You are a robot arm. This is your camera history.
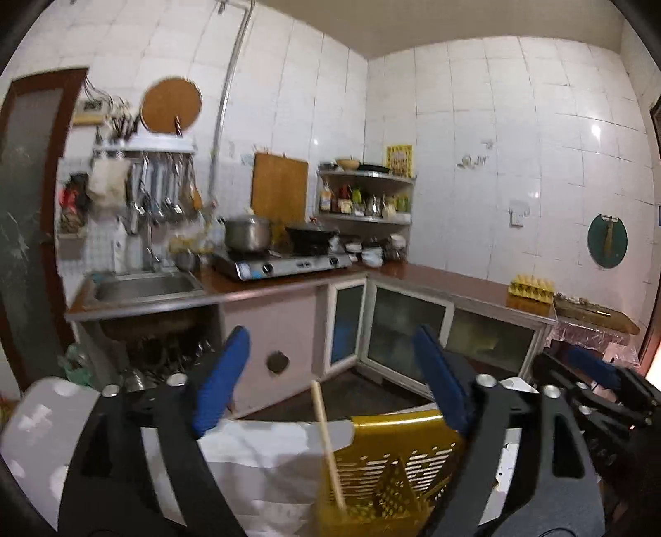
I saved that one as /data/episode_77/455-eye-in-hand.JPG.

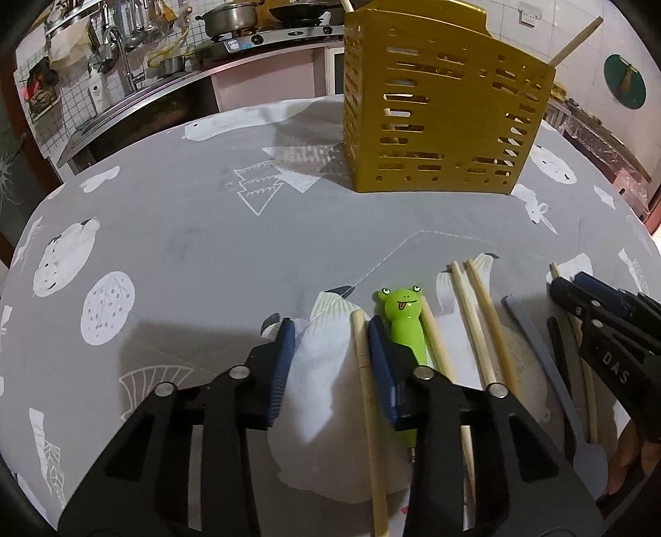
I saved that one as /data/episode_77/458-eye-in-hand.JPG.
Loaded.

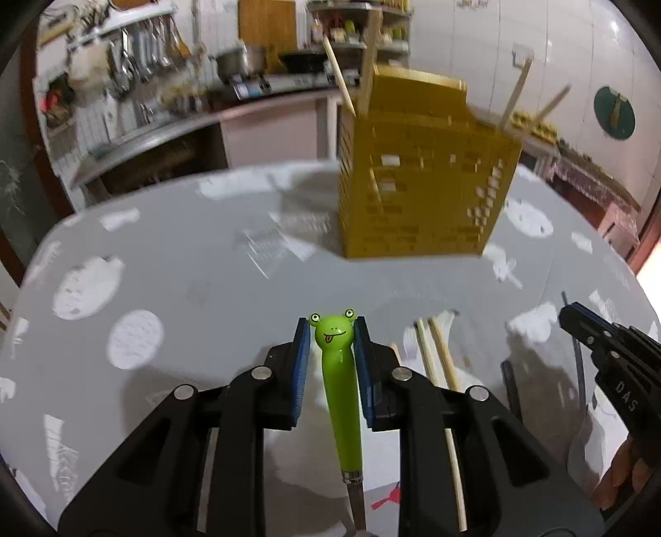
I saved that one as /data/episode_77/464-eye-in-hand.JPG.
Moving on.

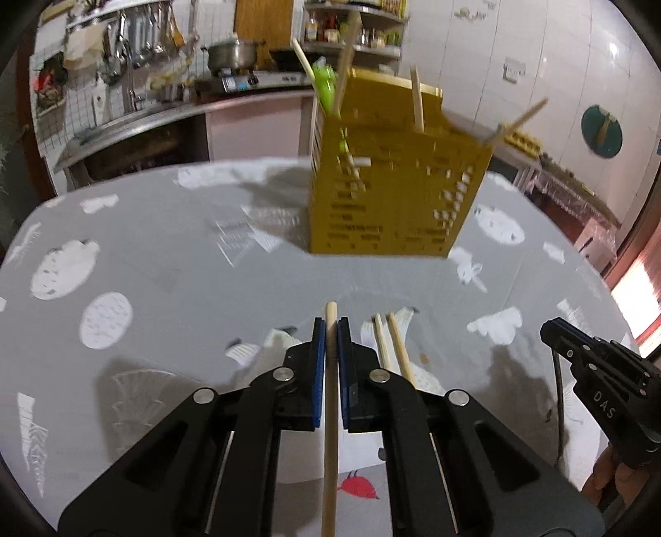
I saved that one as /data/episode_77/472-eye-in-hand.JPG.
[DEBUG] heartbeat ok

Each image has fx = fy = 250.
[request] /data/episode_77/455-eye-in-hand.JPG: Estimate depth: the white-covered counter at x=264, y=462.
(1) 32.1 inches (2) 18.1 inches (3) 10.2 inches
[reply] 3
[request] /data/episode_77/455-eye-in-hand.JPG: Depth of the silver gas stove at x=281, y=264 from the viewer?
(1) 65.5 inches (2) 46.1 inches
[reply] 2
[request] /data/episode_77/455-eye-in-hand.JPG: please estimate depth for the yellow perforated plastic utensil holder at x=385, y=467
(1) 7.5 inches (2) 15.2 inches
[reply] 1
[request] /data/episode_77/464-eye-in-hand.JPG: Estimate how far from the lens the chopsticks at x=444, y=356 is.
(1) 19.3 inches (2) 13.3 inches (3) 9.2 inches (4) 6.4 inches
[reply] 4
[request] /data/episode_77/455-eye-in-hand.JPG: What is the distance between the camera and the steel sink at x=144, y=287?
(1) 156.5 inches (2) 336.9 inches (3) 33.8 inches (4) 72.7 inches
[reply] 3
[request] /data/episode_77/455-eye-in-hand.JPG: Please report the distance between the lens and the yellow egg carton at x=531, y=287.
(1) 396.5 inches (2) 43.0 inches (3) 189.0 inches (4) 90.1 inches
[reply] 2
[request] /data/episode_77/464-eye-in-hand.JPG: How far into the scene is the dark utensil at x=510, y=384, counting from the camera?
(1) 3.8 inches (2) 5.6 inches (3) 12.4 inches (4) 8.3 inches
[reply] 2
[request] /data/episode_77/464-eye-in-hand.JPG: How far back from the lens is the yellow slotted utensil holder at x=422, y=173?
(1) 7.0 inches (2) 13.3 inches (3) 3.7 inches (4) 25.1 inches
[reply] 1
